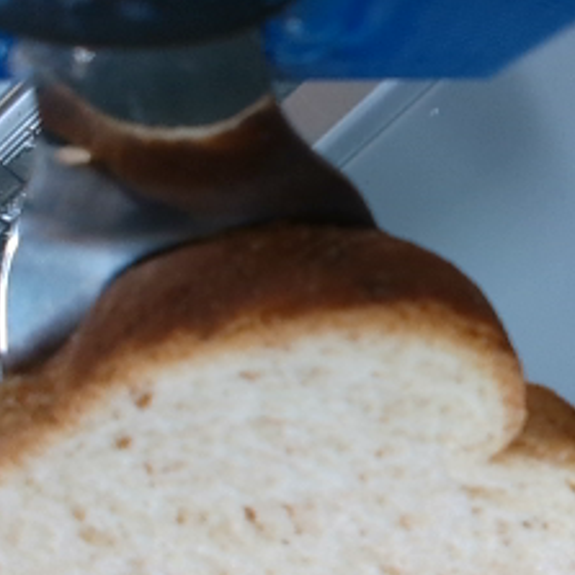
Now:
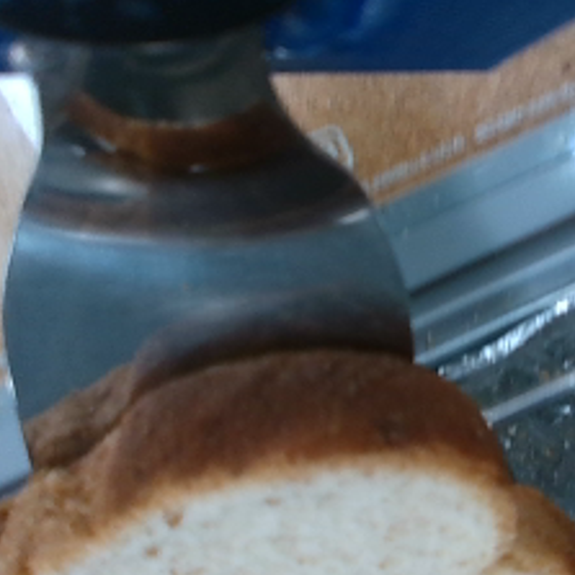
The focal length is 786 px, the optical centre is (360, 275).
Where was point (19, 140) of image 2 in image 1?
out of view
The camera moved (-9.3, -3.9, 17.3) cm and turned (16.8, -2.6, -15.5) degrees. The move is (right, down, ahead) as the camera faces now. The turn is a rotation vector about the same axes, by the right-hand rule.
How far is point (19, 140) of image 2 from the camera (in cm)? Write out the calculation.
Same point in image 1: out of view, so can't triangulate
Estimated depth ≈ 23.7 cm
